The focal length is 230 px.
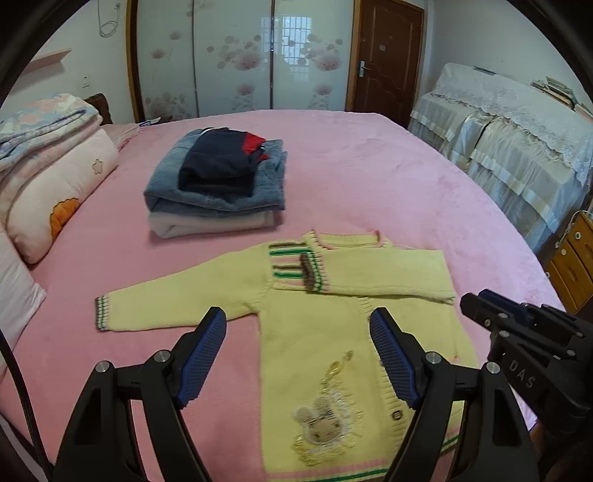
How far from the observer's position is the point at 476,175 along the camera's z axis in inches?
39.10

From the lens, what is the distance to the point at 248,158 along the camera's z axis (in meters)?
0.367

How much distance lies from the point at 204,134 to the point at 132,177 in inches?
17.11

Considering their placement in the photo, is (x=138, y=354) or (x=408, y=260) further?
(x=408, y=260)

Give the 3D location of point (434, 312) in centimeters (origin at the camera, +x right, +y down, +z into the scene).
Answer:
(22.0, 9.6, 30.6)

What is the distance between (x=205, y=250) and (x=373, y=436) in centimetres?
39.6

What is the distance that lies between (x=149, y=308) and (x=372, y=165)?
2.327 ft

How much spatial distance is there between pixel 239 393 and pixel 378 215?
17.06 inches

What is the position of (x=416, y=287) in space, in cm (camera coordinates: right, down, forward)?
(19.6, 5.7, 33.3)

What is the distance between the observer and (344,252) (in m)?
0.380

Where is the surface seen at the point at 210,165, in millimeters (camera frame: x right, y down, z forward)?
(-149, -150, 359)

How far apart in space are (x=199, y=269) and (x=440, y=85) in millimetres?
2193

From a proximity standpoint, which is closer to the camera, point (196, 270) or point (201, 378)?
point (201, 378)

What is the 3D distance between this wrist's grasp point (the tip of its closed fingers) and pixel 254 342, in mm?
182

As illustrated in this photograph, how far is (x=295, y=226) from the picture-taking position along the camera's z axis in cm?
45.0

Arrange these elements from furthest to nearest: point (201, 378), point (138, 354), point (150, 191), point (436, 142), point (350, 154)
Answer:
point (436, 142)
point (350, 154)
point (150, 191)
point (138, 354)
point (201, 378)

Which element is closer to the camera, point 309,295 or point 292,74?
point 309,295

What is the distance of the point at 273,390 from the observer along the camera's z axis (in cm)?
23.2

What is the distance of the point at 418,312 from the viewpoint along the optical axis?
1.006 ft

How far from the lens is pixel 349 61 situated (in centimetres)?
149.2

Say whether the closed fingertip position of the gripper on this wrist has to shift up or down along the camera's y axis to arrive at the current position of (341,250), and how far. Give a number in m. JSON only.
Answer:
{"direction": "up", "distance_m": 0.037}

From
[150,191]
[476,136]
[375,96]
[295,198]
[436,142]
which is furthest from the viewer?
[375,96]

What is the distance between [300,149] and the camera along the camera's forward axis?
75.5cm

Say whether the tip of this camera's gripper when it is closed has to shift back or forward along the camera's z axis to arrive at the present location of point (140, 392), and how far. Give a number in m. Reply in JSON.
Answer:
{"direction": "back", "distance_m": 0.074}

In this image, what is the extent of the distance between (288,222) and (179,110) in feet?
6.919

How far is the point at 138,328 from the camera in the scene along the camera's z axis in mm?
273

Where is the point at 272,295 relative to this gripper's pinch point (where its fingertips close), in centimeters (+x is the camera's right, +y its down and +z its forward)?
(-3.3, 2.7, 19.0)
